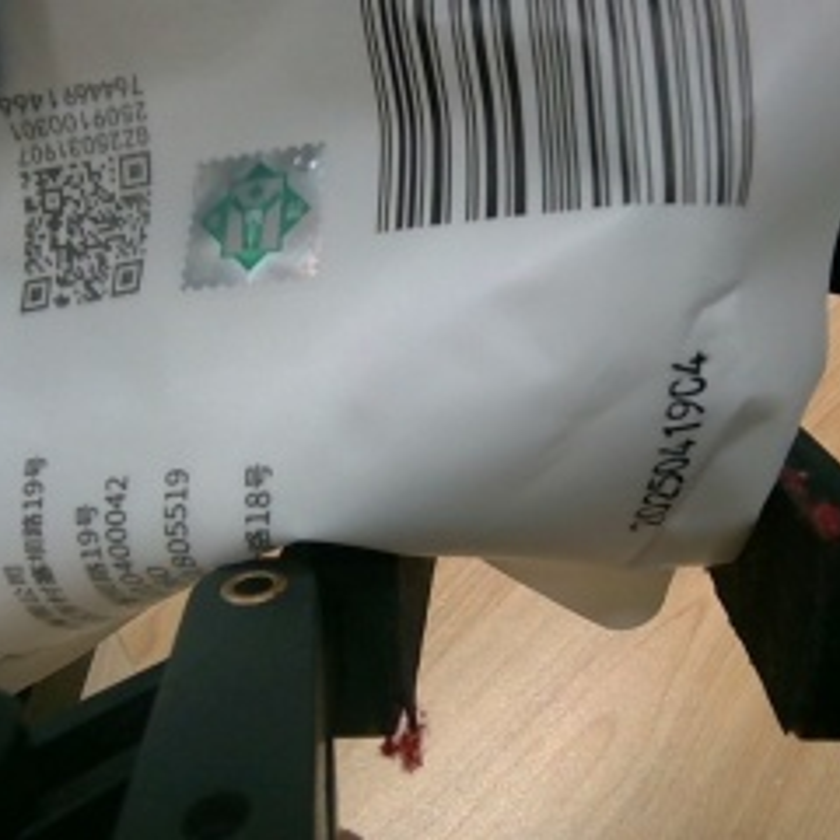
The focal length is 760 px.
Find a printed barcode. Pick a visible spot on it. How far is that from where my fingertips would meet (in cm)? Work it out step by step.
Where the fingertips would meet: pixel (562, 470), depth ≈ 11.4 cm
Printed barcode: pixel (565, 103), depth ≈ 5.6 cm
Forward = object depth − fingertip depth = 5.6 − 11.4 = -5.8 cm
Right of the fingertips ≈ -0.5 cm
Down from the fingertips ≈ -3.1 cm
Distance = √(forward² + right² + down²) = √((-5.8)² + (-0.5)² + (-3.1)²) = 6.6 cm
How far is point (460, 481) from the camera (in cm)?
6.2
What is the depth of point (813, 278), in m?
0.063
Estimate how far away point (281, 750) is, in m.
0.048
